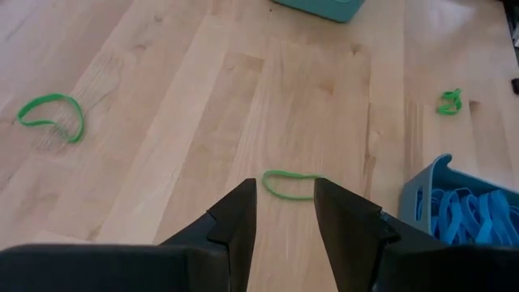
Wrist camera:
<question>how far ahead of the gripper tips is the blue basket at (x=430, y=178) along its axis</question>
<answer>4.3 inches</answer>
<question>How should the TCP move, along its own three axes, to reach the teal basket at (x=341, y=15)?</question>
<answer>3.9 inches to the right, 4.2 inches up, 12.1 inches forward</answer>
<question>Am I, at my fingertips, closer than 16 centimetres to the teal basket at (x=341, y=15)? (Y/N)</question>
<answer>N</answer>
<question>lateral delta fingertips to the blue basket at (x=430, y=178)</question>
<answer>5.4 inches to the right</answer>
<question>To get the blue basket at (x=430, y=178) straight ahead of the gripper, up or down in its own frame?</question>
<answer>down</answer>
